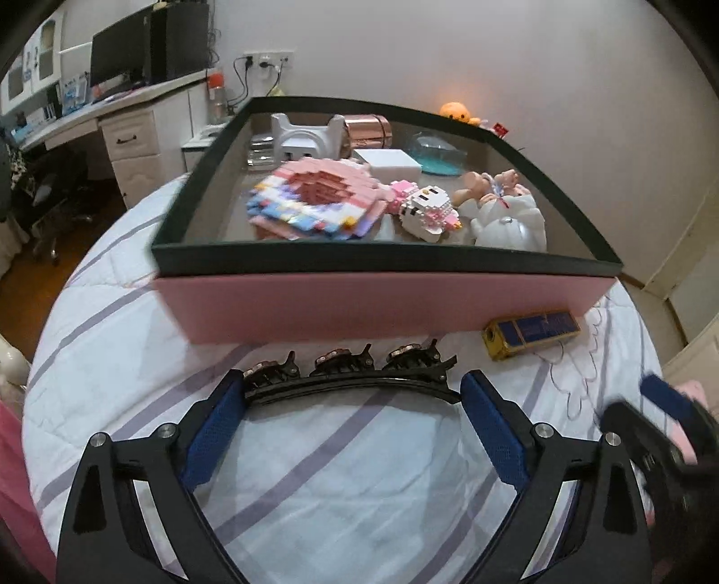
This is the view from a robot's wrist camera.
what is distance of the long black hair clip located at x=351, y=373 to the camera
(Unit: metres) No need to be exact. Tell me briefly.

The depth of the long black hair clip located at x=351, y=373 is 0.11 metres.

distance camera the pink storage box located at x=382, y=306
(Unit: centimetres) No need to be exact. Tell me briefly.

The camera sees the pink storage box located at x=382, y=306 at a depth of 11 centimetres.

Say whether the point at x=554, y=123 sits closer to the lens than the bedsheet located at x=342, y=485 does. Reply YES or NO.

NO.

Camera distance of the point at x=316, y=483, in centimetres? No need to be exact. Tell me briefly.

The estimated depth of the point at x=316, y=483 from the camera is 9 centimetres.

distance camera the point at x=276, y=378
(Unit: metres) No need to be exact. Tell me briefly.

Looking through the camera, the point at x=276, y=378 is about 0.11 metres away.

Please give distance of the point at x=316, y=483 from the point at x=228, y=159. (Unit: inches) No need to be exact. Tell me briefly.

The estimated distance from the point at x=228, y=159 to the point at x=316, y=483 is 8 inches.

